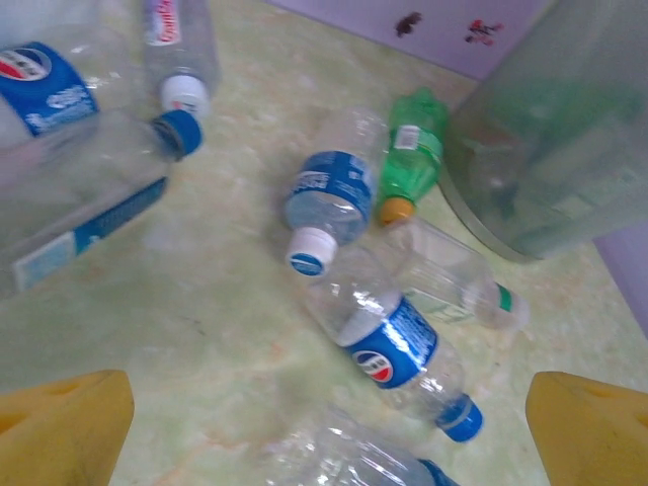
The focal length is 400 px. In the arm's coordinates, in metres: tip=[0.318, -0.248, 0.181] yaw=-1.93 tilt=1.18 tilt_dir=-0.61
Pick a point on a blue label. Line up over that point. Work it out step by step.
Blue label: at (42, 86)
Going straight down, the gripper lands at: (174, 443)
Error right in the picture ≈ -0.116 m
Error up in the picture ≈ 0.153 m
Picture right, in the arm's axes = (cos(yaw), sin(yaw)) = (cos(-1.93), sin(-1.93)) = (-0.352, -0.936)
Picture up, in the arm's axes = (-sin(yaw), cos(yaw)) = (0.936, -0.352)
Move = error right * picture right + error up * picture up = -0.116 * (-0.352, -0.936) + 0.153 * (0.936, -0.352) = (0.184, 0.055) m
Goal = tip + move = (0.318, -0.248) + (0.184, 0.055) = (0.502, -0.193) m
Distance to move = sqrt(0.184^2 + 0.055^2) = 0.192 m
Already lined up (within 0.02 m)? 0.192 >= 0.02, so no
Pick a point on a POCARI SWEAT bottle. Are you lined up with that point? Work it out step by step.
POCARI SWEAT bottle: at (329, 201)
Going straight down, the gripper lands at: (174, 443)
Error right in the picture ≈ 0.059 m
Error up in the picture ≈ 0.150 m
Picture right, in the arm's axes = (cos(yaw), sin(yaw)) = (cos(-1.93), sin(-1.93)) = (-0.352, -0.936)
Picture up, in the arm's axes = (-sin(yaw), cos(yaw)) = (0.936, -0.352)
Move = error right * picture right + error up * picture up = 0.059 * (-0.352, -0.936) + 0.150 * (0.936, -0.352) = (0.120, -0.108) m
Goal = tip + move = (0.318, -0.248) + (0.120, -0.108) = (0.438, -0.356) m
Distance to move = sqrt(0.120^2 + (-0.108)^2) = 0.161 m
Lined up (within 0.02 m)? 0.161 >= 0.02, so no
